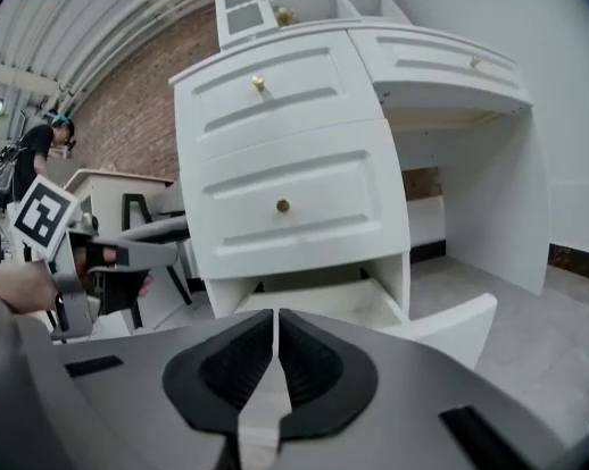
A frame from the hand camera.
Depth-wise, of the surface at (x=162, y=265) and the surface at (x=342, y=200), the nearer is the surface at (x=162, y=265).
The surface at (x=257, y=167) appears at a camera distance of 10.3 in.
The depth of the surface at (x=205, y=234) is 11.4 in.
